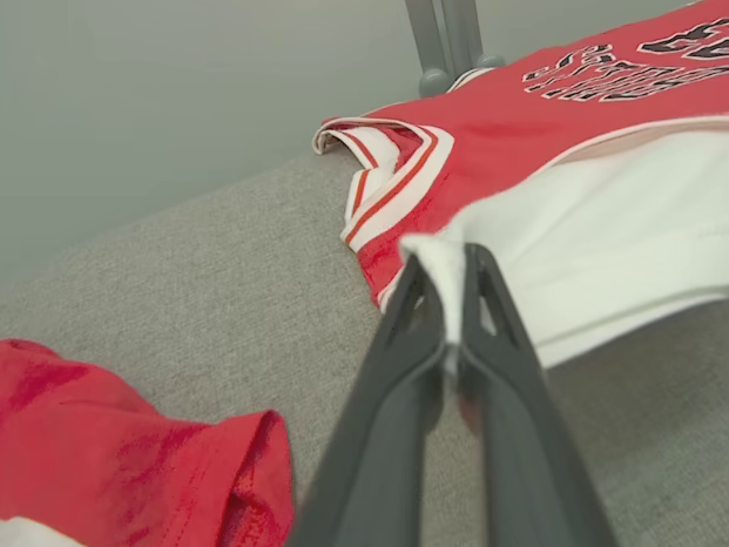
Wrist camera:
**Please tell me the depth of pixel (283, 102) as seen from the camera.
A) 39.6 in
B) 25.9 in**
B) 25.9 in

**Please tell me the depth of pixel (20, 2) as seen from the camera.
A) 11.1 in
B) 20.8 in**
B) 20.8 in

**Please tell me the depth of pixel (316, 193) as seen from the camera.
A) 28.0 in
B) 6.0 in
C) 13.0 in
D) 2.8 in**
C) 13.0 in

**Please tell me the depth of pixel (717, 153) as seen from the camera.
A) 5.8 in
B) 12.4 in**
A) 5.8 in

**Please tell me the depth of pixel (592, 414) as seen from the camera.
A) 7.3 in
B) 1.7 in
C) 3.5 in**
A) 7.3 in

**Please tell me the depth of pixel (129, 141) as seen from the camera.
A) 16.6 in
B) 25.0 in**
B) 25.0 in

